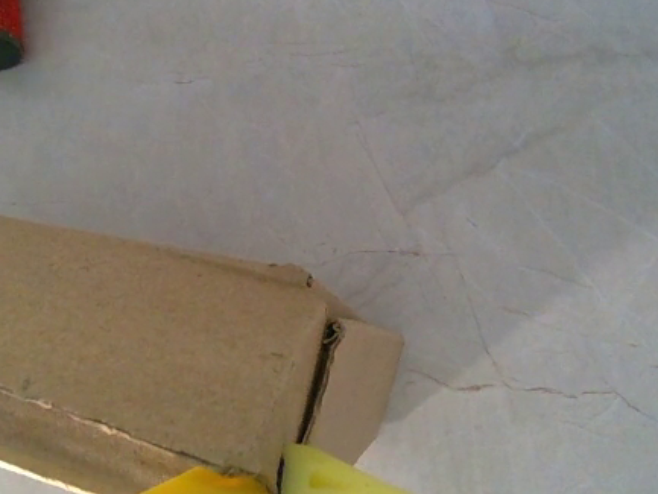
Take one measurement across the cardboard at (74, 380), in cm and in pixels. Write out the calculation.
Real size ≈ 4.7 cm
Endpoints: (58, 481), (99, 236)
Size in pixels = sqrt((99 - 58)^2 + (481 - 236)^2) = 248 px
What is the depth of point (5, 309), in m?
0.106
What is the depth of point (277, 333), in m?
0.098
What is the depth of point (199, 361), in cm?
9.3
